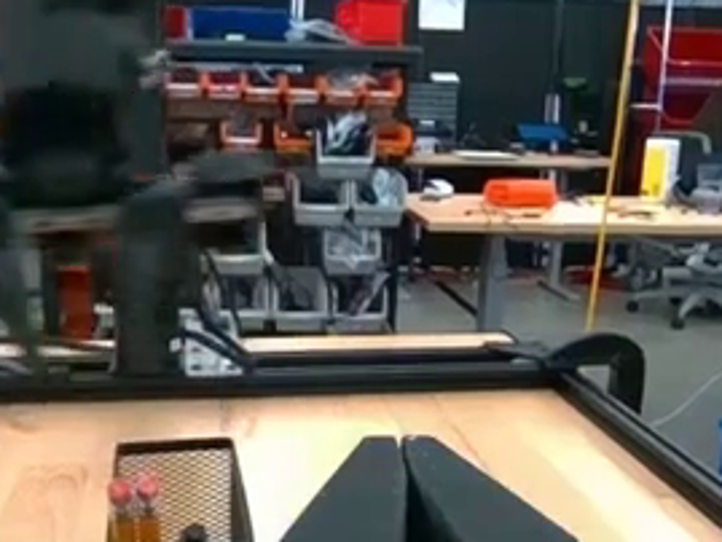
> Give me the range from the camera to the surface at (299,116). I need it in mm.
2239 mm
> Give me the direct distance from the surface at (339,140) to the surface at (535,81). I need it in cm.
280.6 cm
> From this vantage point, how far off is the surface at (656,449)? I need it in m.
0.626 m
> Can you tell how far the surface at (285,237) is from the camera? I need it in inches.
90.2 in
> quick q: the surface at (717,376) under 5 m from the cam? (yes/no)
Yes
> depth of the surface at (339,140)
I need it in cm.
225.9 cm
